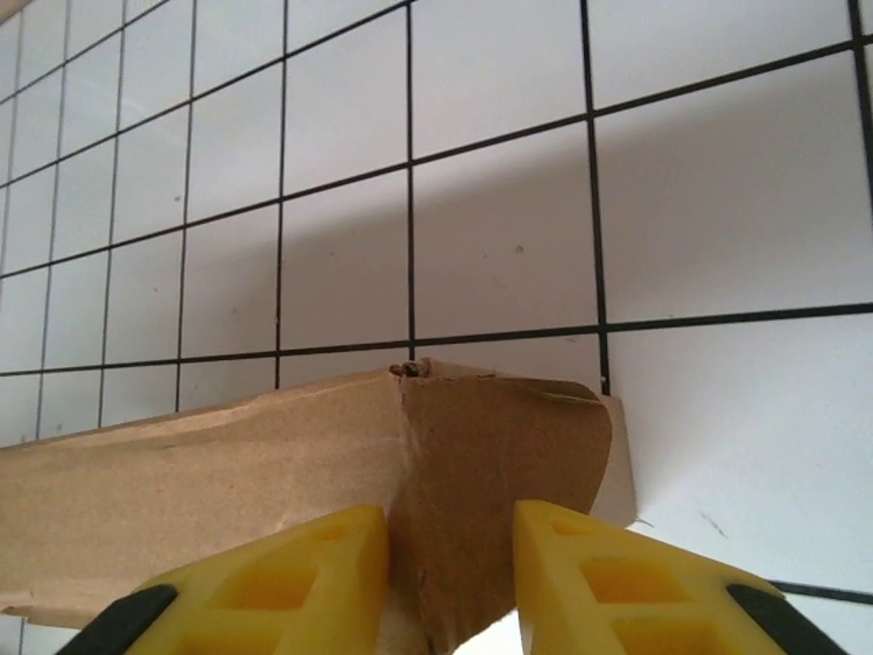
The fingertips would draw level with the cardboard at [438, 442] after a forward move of 1 cm.
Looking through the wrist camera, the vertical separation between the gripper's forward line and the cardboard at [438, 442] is 1 cm up.
